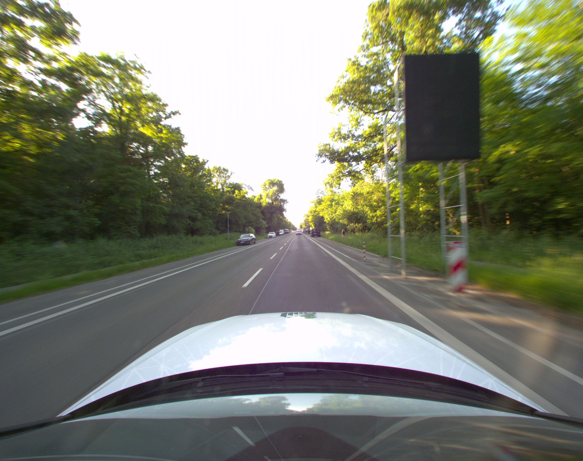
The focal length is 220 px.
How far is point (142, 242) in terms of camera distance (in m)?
18.9

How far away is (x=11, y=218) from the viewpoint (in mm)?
12188

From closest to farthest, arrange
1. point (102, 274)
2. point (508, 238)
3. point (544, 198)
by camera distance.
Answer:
point (102, 274) → point (508, 238) → point (544, 198)

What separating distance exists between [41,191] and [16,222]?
114 inches

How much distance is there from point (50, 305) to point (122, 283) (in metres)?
2.17

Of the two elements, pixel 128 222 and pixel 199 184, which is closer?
pixel 128 222

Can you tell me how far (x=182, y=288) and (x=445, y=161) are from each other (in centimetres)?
863

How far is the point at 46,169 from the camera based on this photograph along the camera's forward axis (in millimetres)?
15417

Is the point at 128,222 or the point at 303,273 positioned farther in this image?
the point at 128,222

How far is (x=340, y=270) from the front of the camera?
26.9ft

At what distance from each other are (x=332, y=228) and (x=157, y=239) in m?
49.8

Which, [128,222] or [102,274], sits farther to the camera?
[128,222]

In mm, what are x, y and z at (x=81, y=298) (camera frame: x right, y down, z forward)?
(-5762, 1842, 5872)

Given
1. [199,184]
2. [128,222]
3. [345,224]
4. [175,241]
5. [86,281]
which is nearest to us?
[86,281]

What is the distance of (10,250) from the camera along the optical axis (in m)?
10.4

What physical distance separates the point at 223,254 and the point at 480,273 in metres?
14.7

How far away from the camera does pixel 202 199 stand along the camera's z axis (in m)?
34.3

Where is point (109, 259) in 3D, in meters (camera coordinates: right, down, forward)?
(-11.79, 1.86, 13.81)

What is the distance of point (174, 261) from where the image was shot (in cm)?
1422

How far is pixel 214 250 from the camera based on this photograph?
840 inches

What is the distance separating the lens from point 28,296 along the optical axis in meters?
6.56

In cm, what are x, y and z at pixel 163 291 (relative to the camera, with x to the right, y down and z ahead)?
(-369, 170, 607)

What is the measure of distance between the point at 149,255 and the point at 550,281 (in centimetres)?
2114
